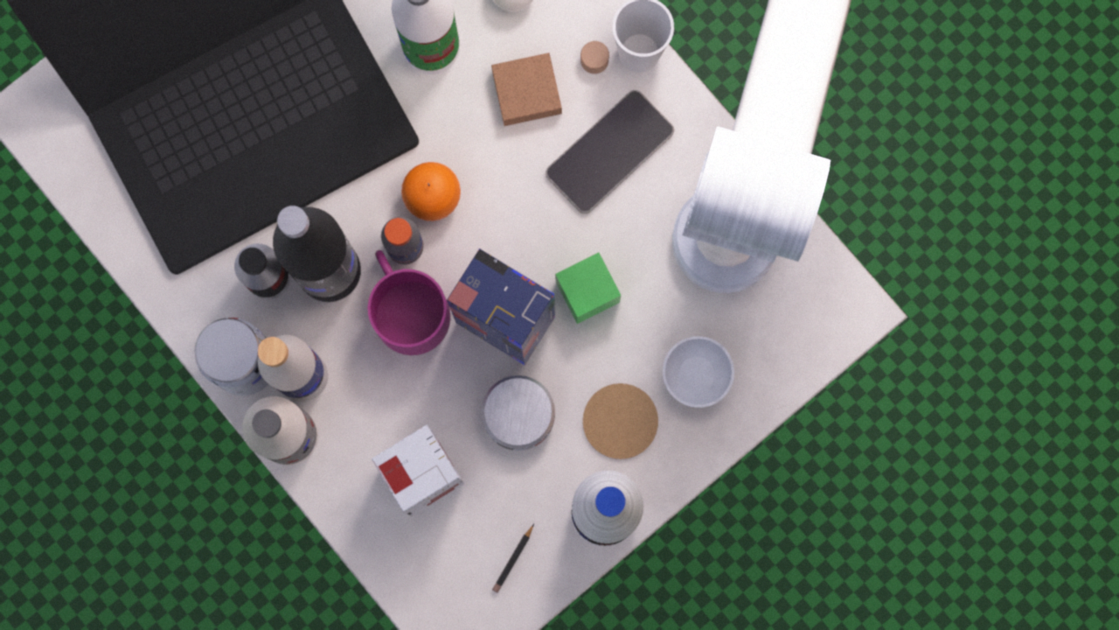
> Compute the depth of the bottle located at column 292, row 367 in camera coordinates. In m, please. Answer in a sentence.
I'd estimate 2.00m.
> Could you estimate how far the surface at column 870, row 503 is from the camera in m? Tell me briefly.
Approximately 2.97m.
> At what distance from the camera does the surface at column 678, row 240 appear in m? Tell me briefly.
Looks like 2.16m.
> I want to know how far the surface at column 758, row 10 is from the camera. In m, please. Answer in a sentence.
That's 3.09m.
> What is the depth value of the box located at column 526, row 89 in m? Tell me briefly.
2.19m, roughly.
